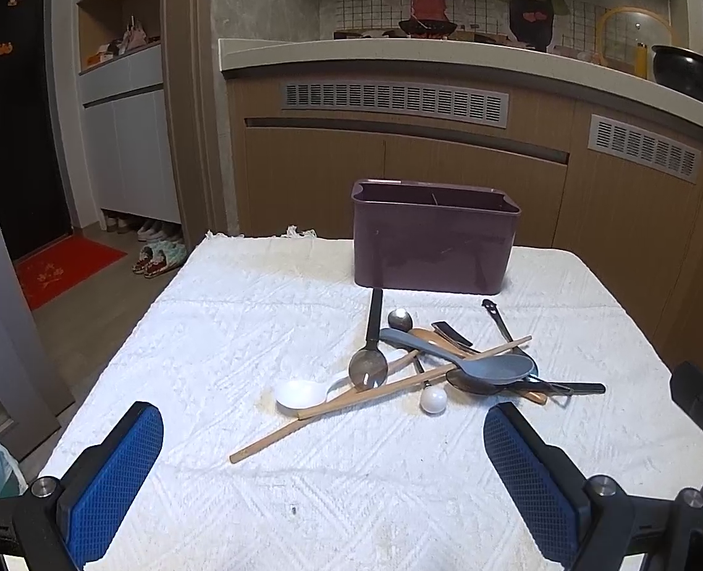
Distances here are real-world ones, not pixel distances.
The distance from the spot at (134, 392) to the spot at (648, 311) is 108.2 centimetres.
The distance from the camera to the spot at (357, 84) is 86.2 centimetres.
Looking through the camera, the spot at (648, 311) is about 76.8 centimetres away.
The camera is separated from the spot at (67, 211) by 184.7 centimetres.
